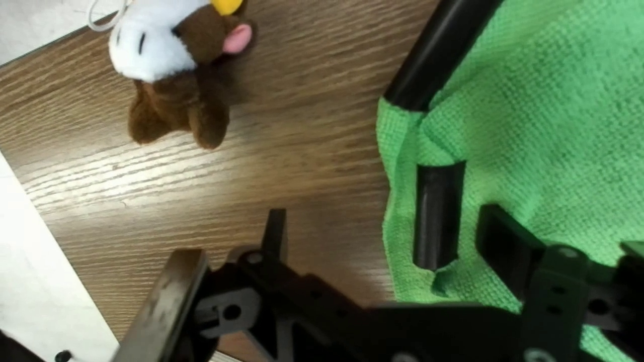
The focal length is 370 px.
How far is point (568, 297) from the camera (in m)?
0.09
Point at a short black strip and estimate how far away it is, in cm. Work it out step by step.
Position in the image: (438, 215)
Endpoints: (416, 213), (460, 217)
Size in the image = sqrt((460 - 416)^2 + (217 - 213)^2) = 44 px
Real size ≈ 1.9 cm
Distance = focal length * real size / size in the image = 370 * 1.9 / 44 = 16.0 cm
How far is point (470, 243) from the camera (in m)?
0.17
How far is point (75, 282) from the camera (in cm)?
149.9
